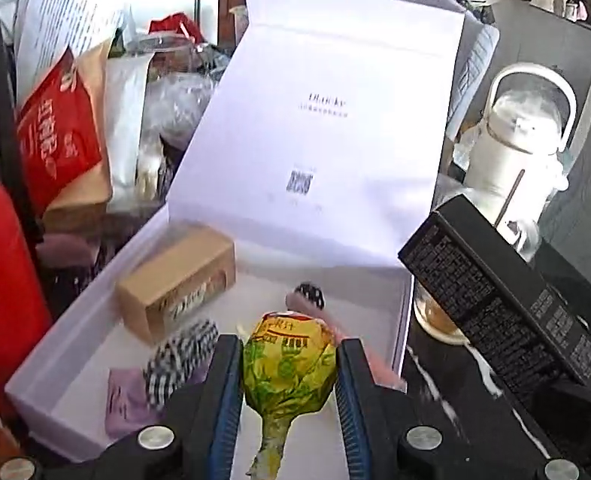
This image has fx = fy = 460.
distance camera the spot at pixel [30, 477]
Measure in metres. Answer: Roughly 0.064 metres.
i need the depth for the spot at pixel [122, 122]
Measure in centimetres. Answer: I'd say 40.5 centimetres.
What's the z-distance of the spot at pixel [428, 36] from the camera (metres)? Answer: About 0.410 metres.
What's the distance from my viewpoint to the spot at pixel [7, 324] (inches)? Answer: I'd say 9.4 inches.
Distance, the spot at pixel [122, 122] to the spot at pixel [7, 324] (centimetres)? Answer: Around 23.3 centimetres, point to point.
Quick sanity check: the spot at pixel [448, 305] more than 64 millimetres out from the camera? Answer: yes
